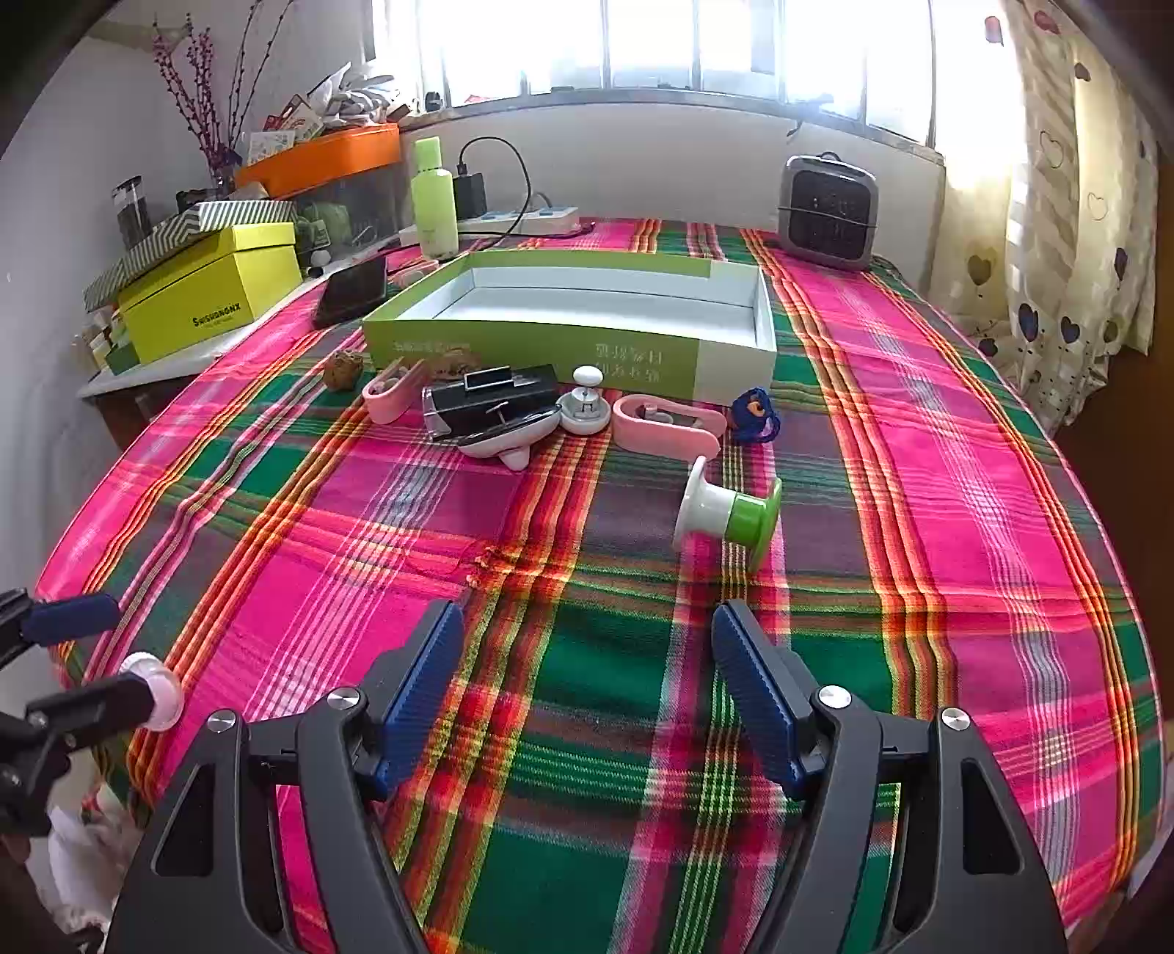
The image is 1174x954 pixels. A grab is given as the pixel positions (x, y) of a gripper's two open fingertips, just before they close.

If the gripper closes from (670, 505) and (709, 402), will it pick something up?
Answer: No

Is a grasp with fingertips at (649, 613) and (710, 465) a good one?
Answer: Yes

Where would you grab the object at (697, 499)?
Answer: [[649, 519], [795, 552]]

